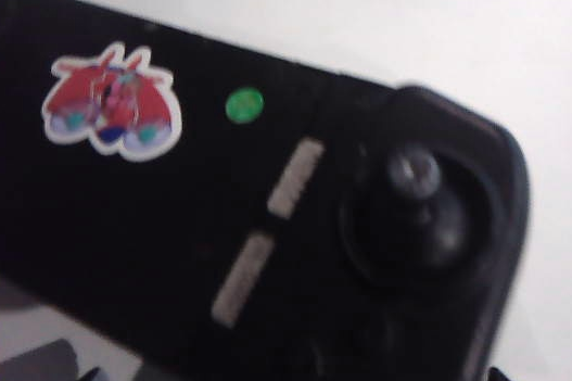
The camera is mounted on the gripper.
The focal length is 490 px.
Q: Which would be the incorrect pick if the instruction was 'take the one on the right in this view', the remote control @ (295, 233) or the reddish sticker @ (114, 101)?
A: The reddish sticker
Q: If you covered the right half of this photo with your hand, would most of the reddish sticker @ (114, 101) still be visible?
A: Yes
